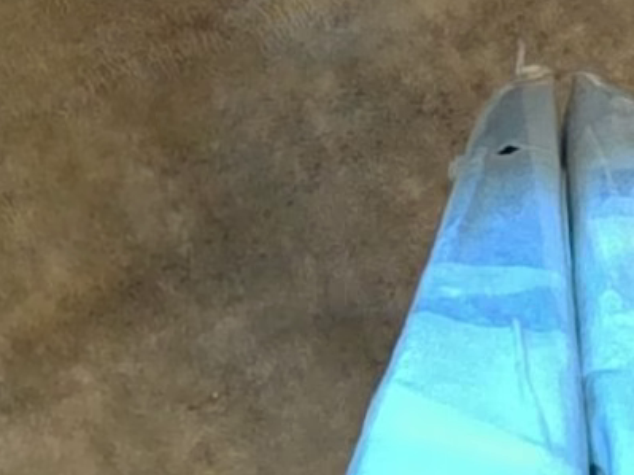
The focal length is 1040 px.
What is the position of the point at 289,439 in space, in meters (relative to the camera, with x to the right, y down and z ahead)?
(-0.012, 0.107, 0.568)

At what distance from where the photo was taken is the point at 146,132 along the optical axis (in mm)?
534

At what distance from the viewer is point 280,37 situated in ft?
1.675

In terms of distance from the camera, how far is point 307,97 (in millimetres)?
517

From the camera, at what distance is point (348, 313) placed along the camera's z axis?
54.5 centimetres

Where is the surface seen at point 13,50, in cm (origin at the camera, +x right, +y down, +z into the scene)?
(-14.9, -9.5, 53.2)

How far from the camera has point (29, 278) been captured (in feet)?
1.848

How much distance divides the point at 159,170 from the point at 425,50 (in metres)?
0.149

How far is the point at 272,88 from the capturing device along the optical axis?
1.699 ft

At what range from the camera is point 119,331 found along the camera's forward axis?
564 millimetres

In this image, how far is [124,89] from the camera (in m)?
0.529

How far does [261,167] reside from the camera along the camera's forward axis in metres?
0.530

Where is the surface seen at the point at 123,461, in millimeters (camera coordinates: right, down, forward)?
(-101, 120, 584)
